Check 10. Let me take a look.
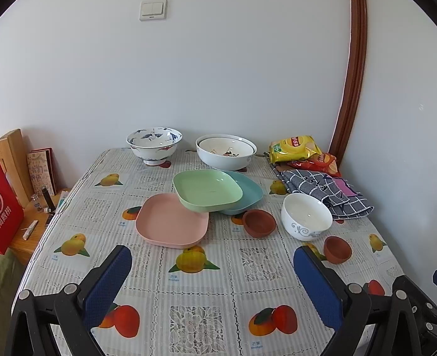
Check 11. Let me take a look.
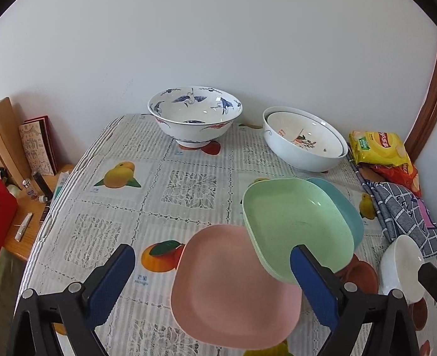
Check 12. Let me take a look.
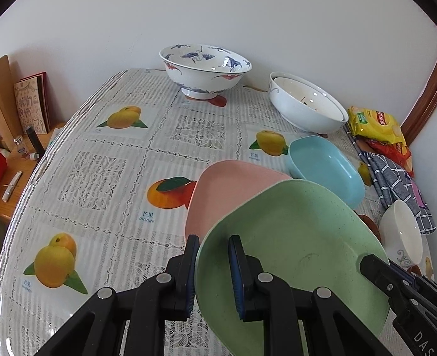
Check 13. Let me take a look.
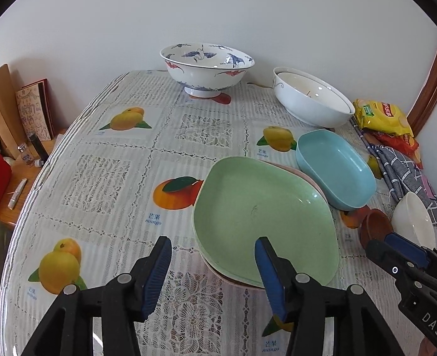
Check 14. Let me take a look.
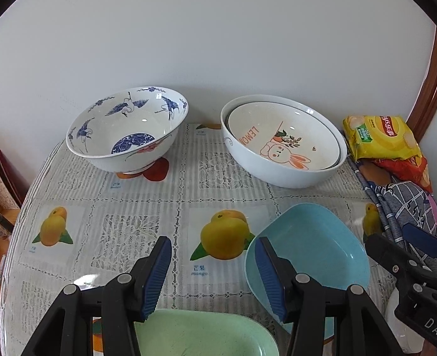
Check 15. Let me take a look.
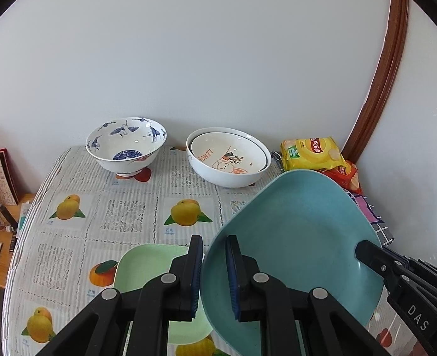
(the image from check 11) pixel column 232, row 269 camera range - 8.3 in.
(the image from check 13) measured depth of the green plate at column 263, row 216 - 7.9 in.
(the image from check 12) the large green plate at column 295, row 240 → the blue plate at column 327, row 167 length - 8.6 in.
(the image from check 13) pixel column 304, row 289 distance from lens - 2.6 in.
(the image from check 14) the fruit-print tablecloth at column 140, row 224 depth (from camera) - 8.6 in.
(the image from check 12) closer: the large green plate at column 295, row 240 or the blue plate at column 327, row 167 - The large green plate.
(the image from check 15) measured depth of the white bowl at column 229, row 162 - 19.1 in.
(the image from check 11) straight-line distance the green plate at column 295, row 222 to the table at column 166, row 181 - 8.1 in.
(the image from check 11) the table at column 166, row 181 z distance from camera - 12.1 in.
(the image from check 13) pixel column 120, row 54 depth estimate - 15.0 in.
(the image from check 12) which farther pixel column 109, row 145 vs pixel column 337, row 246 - Pixel column 109, row 145.
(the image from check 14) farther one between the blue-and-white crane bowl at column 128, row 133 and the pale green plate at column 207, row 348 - The blue-and-white crane bowl.
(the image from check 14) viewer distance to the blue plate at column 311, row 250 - 7.9 in.
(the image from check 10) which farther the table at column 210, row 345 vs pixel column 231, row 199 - Pixel column 231, row 199.
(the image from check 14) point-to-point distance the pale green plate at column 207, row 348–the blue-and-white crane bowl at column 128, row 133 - 12.8 in.
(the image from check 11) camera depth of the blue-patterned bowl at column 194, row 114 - 16.7 in.
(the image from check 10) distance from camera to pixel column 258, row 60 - 23.5 in.
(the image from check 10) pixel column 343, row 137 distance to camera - 28.7 in.
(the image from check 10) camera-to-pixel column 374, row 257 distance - 13.4 in.
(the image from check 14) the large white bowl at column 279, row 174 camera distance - 8.5 in.
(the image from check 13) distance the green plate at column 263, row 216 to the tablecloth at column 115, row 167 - 7.3 in.
